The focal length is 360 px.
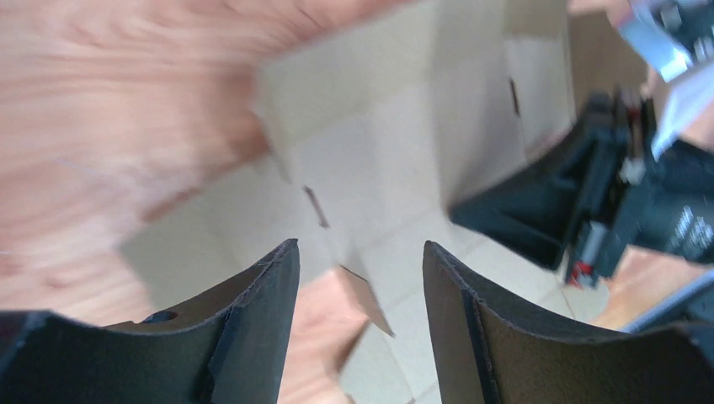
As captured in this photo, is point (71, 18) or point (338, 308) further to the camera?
point (338, 308)

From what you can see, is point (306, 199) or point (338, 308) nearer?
point (306, 199)

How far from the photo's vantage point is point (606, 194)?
0.190m

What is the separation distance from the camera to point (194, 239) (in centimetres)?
21.2

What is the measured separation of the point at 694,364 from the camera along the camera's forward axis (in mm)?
32

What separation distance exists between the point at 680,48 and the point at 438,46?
13.2cm

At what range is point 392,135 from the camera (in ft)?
0.808

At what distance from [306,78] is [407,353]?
21.6 cm

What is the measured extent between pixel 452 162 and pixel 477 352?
205 mm

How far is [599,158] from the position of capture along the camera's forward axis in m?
0.178

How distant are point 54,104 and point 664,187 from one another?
0.302 metres

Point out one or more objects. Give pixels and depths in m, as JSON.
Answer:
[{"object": "cardboard", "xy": [396, 126], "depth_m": 0.246}]

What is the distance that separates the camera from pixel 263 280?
0.321 ft

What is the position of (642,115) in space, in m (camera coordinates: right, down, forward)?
(0.139, -0.045, 0.179)

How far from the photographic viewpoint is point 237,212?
219mm

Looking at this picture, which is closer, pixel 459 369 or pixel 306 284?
pixel 459 369

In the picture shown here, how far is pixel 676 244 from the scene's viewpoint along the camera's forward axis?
18.1 centimetres

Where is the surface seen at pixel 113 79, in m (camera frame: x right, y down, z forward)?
(-0.128, -0.064, 0.184)
